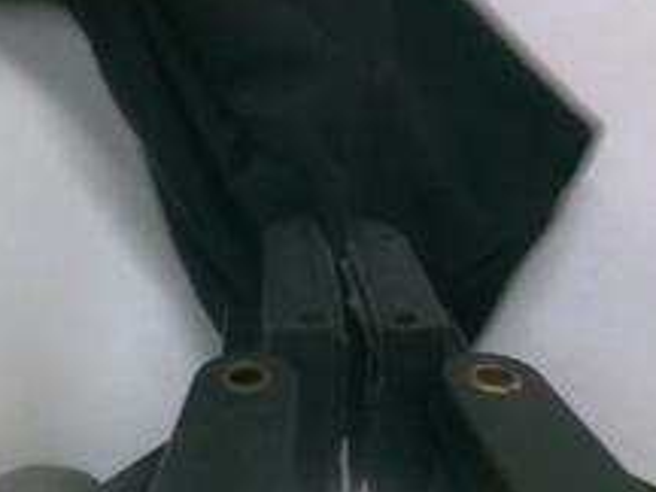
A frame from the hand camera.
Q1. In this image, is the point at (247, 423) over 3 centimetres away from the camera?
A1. Yes

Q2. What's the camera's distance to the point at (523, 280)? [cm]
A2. 13.8 centimetres

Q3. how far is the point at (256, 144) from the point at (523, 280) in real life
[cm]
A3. 6.1 centimetres

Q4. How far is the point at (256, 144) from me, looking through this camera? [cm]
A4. 12.4 centimetres

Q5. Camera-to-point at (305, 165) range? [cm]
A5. 12.0 centimetres

